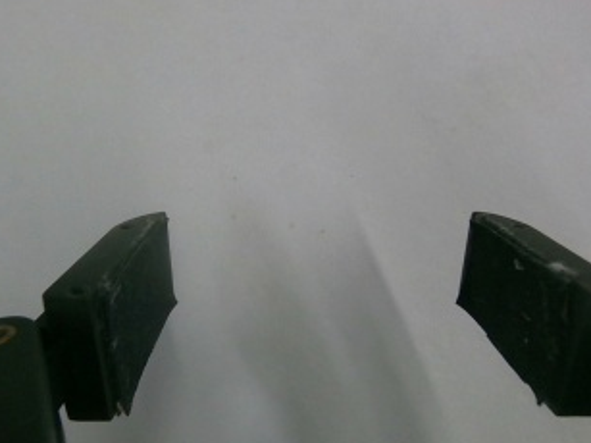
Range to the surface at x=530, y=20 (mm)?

174 mm

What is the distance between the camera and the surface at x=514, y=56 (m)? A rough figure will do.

0.17 m

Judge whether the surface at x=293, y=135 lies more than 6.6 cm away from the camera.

yes

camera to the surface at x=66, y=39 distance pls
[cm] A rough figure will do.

15 cm

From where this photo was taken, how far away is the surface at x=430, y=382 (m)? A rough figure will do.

0.13 m

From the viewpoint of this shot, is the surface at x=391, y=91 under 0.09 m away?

no

